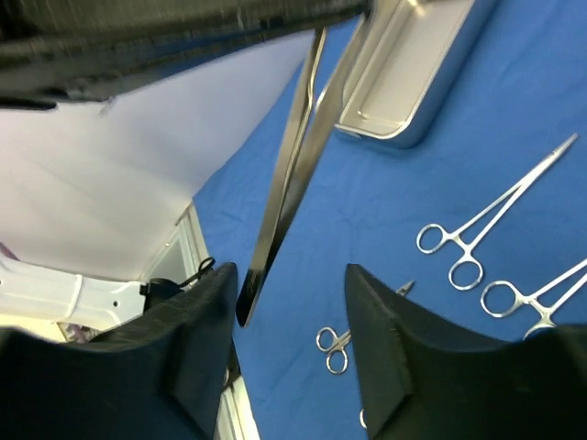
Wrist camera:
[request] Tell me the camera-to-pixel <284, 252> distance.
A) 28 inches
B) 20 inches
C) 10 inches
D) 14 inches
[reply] B
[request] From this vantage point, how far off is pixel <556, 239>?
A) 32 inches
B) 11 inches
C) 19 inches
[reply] B
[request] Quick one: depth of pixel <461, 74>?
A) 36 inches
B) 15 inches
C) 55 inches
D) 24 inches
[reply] B
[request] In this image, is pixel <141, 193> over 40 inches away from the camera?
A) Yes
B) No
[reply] B
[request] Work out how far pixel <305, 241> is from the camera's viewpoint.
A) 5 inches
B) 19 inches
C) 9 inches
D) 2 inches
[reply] B
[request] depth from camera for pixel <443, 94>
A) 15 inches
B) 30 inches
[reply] A
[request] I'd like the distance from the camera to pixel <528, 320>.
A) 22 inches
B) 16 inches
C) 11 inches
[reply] C
